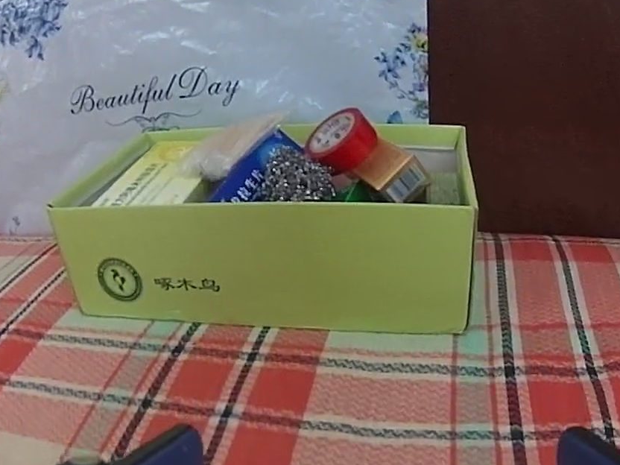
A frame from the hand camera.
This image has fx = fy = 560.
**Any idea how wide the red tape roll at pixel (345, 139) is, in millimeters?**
42 millimeters

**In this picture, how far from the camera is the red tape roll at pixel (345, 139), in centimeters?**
34.3 centimeters

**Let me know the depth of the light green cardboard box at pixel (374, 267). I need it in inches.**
12.7 inches

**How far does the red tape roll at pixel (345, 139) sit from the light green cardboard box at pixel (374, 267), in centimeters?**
8.7 centimeters

